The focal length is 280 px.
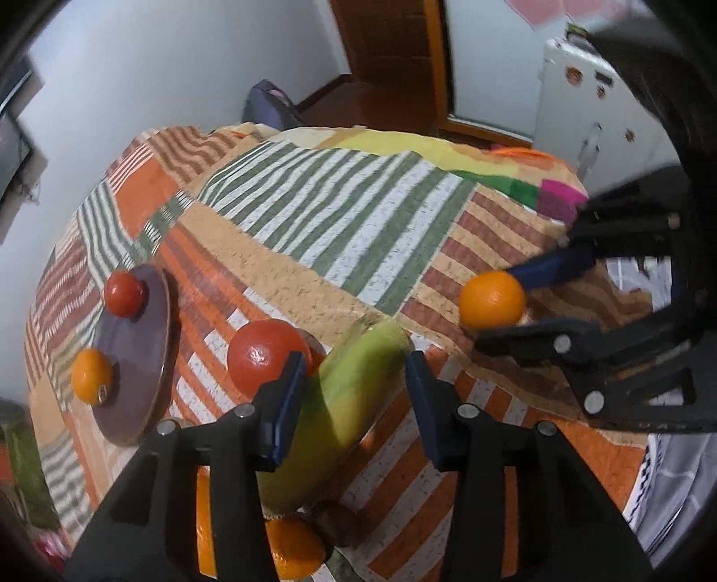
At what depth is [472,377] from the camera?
0.445 ft

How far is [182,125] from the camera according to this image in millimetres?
929

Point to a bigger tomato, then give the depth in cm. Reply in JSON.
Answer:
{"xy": [265, 354], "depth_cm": 11.7}

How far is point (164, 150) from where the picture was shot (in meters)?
0.379

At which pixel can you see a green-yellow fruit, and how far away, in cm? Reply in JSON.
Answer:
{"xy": [345, 408], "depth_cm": 10.2}

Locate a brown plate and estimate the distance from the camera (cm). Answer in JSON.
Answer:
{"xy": [139, 358], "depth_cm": 19.5}

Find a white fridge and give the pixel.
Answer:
[592, 112]

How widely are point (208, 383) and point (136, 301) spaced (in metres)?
0.143

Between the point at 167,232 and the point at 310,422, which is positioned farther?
the point at 167,232

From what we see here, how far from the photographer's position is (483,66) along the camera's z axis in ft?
2.343

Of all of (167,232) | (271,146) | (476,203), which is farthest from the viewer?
(271,146)

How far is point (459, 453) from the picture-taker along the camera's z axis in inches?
2.38

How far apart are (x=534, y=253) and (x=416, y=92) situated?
1.756 metres

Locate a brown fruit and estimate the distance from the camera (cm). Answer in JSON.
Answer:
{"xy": [339, 522], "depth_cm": 8.7}

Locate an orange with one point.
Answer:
(92,376)

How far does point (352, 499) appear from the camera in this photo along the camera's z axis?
0.102 metres

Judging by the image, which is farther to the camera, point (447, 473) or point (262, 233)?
point (262, 233)

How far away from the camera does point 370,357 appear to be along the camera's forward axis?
0.113 metres

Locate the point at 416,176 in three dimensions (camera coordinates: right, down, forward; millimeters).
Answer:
(42, -82, 188)

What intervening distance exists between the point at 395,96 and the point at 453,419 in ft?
6.009

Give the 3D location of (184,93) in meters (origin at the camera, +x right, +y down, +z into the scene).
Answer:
(-0.815, -0.910, 0.843)

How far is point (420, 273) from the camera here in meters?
0.163

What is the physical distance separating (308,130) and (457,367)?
0.344 metres
